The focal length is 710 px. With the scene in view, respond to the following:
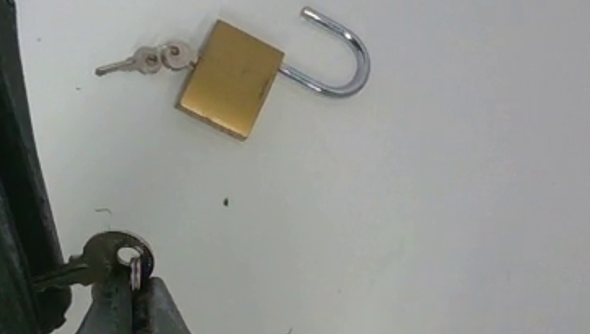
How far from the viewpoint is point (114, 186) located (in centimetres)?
43.3

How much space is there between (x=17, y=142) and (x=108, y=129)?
30.1 cm

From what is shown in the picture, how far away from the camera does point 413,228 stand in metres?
0.50

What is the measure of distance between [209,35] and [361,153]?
0.13 metres

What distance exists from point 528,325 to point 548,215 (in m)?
0.08

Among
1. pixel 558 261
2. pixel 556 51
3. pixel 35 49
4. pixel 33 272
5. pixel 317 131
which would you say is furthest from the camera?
pixel 556 51

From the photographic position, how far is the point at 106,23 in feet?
1.51

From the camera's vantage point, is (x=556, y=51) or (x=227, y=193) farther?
(x=556, y=51)

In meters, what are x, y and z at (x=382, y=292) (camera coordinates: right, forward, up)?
(0.054, 0.477, -0.082)

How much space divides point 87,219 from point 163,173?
5.8 cm

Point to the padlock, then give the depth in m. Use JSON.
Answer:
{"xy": [232, 80], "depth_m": 0.462}

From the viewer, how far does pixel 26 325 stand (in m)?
0.14

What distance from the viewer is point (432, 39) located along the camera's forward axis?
0.54 meters

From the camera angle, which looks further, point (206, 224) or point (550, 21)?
point (550, 21)

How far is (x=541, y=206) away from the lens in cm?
53.4

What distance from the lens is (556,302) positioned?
1.699ft

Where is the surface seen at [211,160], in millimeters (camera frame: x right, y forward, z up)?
(-56, 460, 4)

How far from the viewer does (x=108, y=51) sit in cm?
45.4

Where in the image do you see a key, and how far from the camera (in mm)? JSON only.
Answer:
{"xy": [101, 259], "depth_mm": 146}
